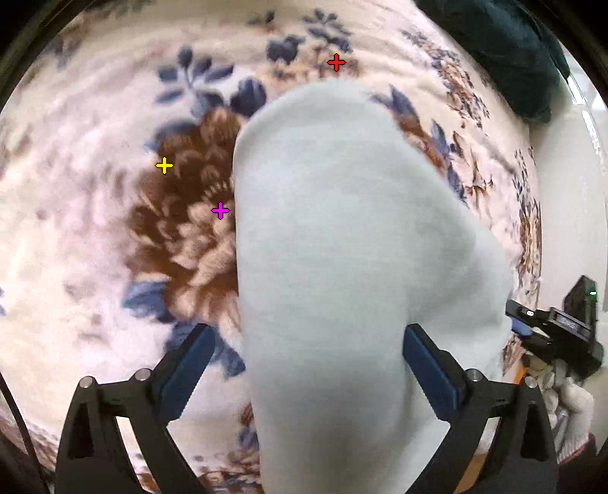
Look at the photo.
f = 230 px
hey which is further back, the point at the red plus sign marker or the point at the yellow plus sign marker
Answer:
the point at the red plus sign marker
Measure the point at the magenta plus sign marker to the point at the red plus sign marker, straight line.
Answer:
18.3 cm
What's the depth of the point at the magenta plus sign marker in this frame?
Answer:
14.1 cm
